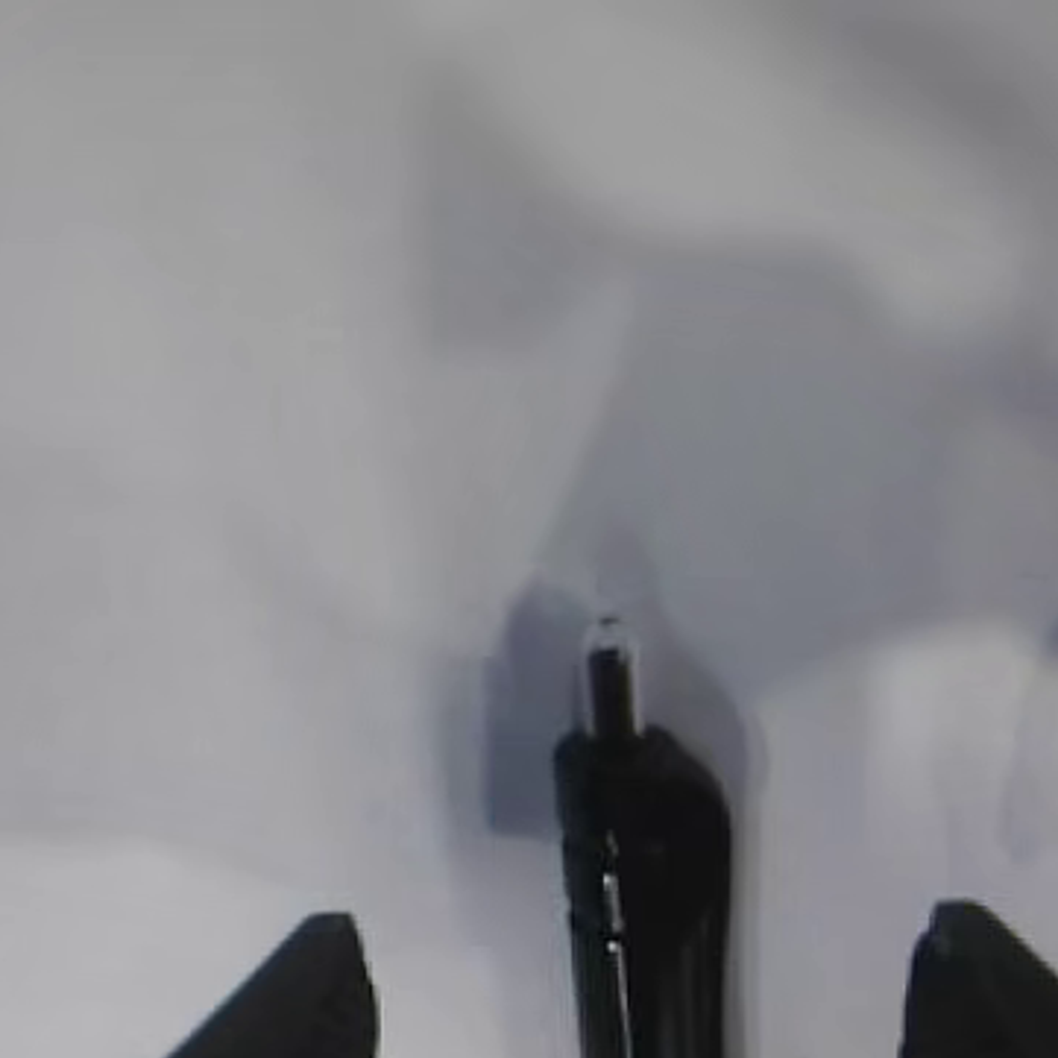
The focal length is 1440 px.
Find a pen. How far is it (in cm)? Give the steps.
Pixel: (646, 827)
Edges: (578, 1018), (721, 1006)
Span in pixels = √((721 - 578)² + (1018 - 1006)²) = 144 px
Actual span ≈ 1.4 cm
Depth = focal length × actual span / span in pixels = 1440 × 1.4 / 144 = 14.0 cm
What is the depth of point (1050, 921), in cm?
14.1
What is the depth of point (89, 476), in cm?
13.1
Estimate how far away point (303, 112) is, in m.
0.120
